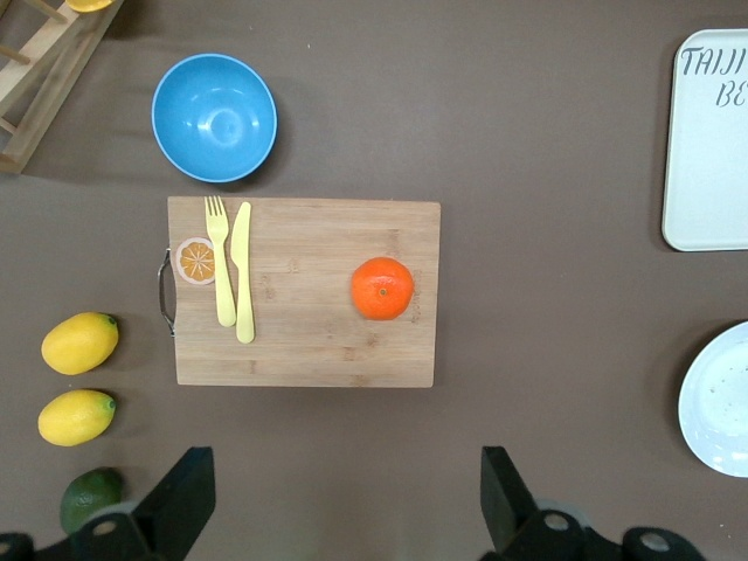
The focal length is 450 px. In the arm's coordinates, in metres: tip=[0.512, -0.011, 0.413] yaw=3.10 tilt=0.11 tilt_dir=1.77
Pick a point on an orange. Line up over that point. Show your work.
Orange: pixel (383, 288)
Going straight down, the gripper lands at: (360, 280)
Gap right in the image ≈ 0.025 m
Gap up in the image ≈ -0.007 m
Image right, in the arm's axes = (cos(yaw), sin(yaw)) = (cos(3.10), sin(3.10)) = (-0.999, 0.042)
Image up, in the arm's axes = (-sin(yaw), cos(yaw)) = (-0.042, -0.999)
Move = gap right * image right + gap up * image up = 0.025 * (-0.999, 0.042) + (-0.007) * (-0.042, -0.999) = (-0.025, 0.008) m
Target = tip + move = (0.512, -0.011) + (-0.025, 0.008) = (0.487, -0.003) m
Distance to move = sqrt((-0.025)^2 + 0.008^2) = 0.026 m
Already lined up (within 0.02 m)? 0.026 >= 0.02, so no
